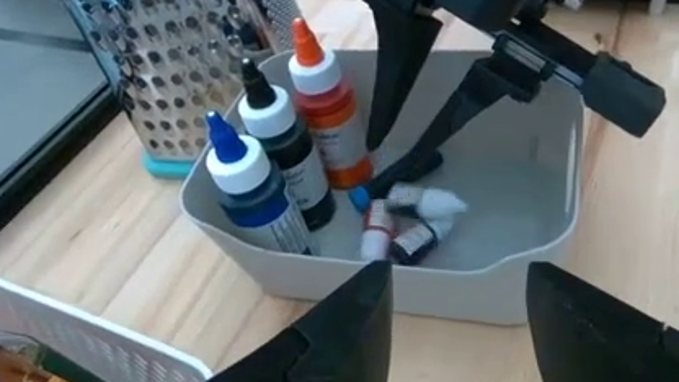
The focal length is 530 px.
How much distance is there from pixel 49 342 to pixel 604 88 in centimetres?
27.7

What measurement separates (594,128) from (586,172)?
42 millimetres

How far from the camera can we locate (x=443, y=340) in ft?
0.911

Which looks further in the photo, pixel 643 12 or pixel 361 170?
pixel 643 12

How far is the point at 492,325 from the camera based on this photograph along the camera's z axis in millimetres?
276

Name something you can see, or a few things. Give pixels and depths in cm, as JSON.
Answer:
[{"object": "grey bin", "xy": [296, 266], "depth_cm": 27.5}]

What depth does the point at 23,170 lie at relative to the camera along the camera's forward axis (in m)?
0.435

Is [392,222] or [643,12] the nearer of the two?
[392,222]

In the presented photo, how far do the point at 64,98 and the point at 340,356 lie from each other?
2.435 meters

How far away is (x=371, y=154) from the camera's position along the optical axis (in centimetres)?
36.6

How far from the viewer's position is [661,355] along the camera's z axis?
0.060 m

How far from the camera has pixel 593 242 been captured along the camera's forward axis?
0.960 feet

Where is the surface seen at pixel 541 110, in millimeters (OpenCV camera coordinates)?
(115, -46, 289)

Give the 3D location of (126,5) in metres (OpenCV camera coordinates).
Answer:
(-0.122, -0.108, 0.327)

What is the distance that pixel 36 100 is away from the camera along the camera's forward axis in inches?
88.91

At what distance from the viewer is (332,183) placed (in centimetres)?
35.9

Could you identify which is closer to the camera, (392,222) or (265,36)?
(392,222)

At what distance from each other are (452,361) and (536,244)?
8.6cm
